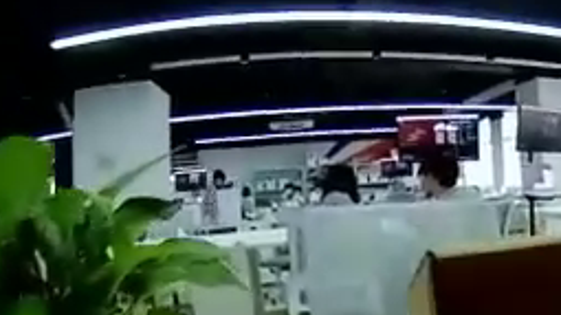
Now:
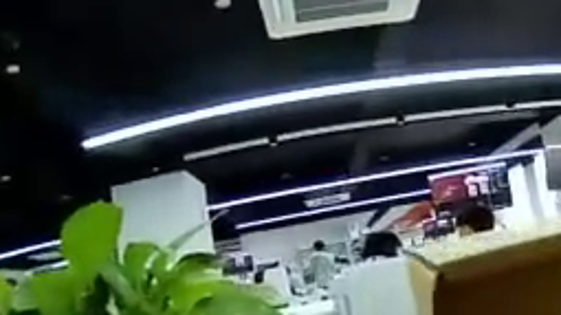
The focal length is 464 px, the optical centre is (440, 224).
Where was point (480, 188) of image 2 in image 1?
[448, 137]
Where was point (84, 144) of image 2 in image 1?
[53, 44]
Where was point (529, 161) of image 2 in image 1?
[498, 116]
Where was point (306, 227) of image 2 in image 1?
[266, 150]
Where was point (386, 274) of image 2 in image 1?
[348, 222]
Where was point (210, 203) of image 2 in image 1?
[172, 116]
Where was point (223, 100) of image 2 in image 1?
[200, 11]
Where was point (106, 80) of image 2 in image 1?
out of view
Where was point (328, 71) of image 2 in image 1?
out of view
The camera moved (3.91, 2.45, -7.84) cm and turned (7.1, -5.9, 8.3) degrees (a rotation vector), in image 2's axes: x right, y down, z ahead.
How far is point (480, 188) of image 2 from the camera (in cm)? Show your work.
Same point in image 1: (448, 137)
Lens distortion: small
With the camera's turn undone = (448, 137) rotated by (-7.1, 5.9, -8.3) degrees = (487, 191)
Parallax in x = 487 - 480 = 7 px, too small to triangulate
Estimated depth ≈ 326.2 cm
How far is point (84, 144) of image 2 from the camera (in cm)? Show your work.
Same point in image 1: (53, 44)
Lens distortion: too large to triangulate
Estimated depth ≈ 309.2 cm
